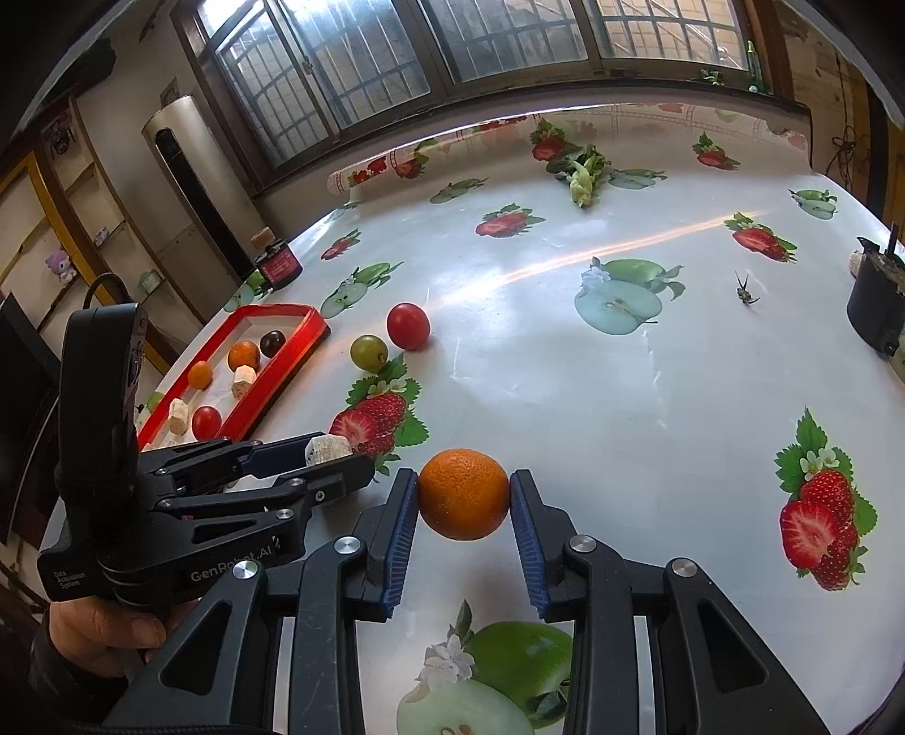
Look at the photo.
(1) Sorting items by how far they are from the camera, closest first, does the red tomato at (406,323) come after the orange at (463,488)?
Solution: yes
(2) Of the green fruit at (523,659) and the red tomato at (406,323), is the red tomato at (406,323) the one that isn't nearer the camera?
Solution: yes
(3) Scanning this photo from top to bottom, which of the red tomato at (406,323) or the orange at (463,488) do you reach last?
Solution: the orange
